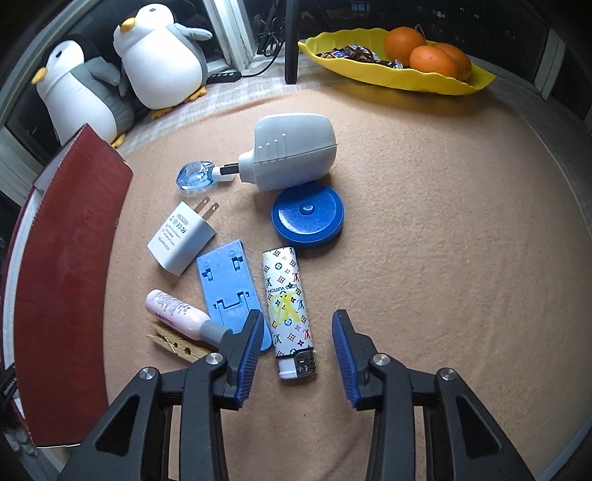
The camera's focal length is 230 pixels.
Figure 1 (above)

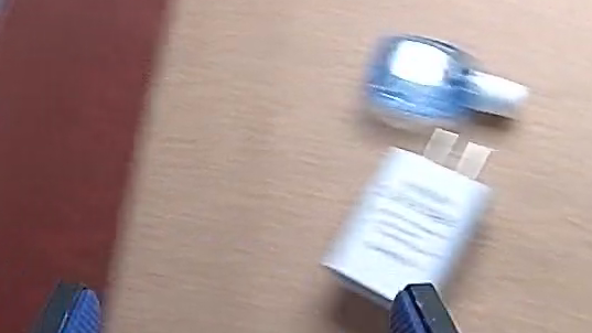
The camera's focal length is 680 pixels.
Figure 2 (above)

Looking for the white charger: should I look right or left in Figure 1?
left
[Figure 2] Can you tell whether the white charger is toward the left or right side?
right
